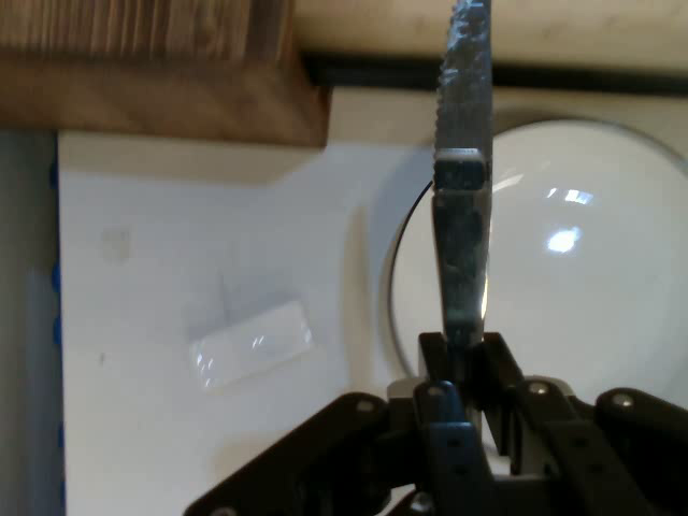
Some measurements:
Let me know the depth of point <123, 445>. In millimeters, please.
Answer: 399
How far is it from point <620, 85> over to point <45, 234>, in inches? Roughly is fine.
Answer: 14
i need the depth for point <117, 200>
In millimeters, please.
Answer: 413
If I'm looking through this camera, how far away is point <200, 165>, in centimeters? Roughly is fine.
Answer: 41
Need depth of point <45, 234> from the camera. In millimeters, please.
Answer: 424
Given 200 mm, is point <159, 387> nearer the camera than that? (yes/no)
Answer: No.
